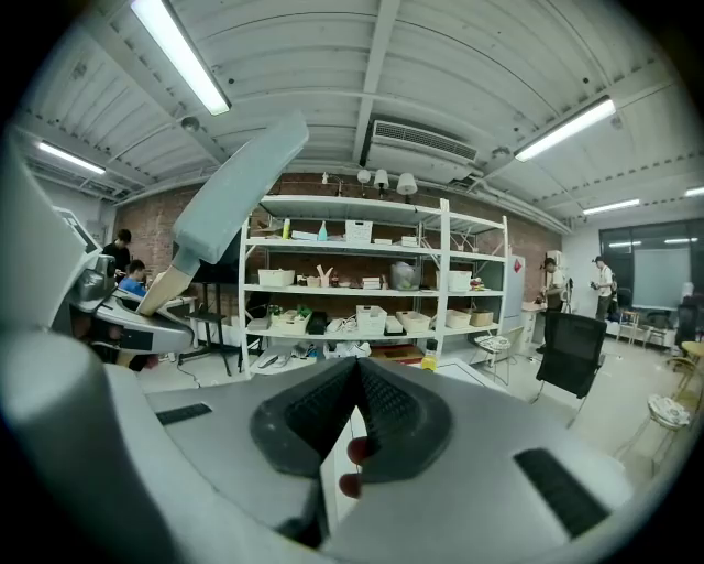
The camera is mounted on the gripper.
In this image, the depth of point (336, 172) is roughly 2.1m.
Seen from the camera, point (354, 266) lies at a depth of 2.2m.
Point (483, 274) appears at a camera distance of 2.1m.
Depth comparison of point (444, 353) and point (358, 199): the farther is point (444, 353).
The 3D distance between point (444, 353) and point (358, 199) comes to 2.2m.
